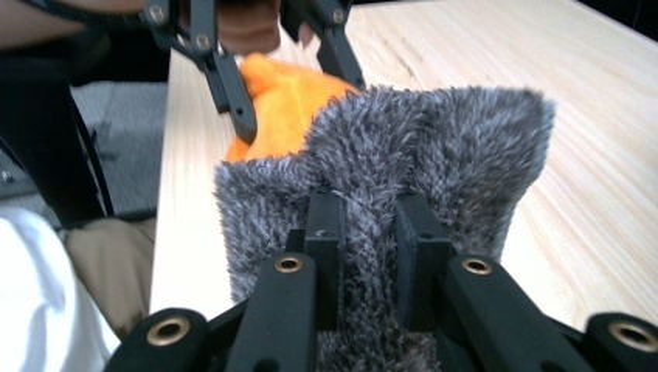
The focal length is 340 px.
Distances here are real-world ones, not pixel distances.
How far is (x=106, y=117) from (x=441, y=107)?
1683mm

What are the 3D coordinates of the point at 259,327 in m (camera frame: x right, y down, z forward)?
(-0.011, 0.022, 0.052)

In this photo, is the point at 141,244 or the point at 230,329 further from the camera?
the point at 141,244

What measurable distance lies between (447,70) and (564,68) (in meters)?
0.137

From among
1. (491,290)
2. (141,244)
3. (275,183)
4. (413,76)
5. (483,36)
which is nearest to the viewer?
(491,290)

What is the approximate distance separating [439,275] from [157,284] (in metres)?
0.197

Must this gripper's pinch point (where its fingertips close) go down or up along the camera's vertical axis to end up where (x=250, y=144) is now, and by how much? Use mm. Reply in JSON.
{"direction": "up", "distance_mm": 27}

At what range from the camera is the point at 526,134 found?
89mm

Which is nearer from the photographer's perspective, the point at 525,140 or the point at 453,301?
the point at 453,301

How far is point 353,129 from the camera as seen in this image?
8.4 cm

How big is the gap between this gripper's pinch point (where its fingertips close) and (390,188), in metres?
0.027

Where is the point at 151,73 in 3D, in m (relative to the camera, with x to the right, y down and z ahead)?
(-0.677, -0.436, 1.282)

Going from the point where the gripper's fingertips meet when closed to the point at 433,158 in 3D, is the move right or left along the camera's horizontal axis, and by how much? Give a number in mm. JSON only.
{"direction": "right", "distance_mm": 19}

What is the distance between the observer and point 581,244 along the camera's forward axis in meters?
0.233

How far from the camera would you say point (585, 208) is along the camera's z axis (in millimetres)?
253

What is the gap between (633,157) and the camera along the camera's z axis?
291 millimetres

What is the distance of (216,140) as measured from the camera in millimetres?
304

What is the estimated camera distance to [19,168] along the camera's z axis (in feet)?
3.934

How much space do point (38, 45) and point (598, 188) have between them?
19.55 inches

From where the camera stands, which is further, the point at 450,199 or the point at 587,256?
the point at 587,256

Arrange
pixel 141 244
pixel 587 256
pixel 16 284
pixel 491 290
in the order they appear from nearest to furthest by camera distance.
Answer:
pixel 491 290 → pixel 587 256 → pixel 16 284 → pixel 141 244

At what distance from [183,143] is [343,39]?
0.647ft

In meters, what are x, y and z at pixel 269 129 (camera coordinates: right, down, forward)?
(-0.025, -0.024, 0.143)

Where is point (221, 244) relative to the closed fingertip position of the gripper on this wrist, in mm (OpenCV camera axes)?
(-83, 31, 120)

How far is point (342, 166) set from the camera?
8.7 centimetres

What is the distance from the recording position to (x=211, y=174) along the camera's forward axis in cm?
27.6

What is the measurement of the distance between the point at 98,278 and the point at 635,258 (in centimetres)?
41.7
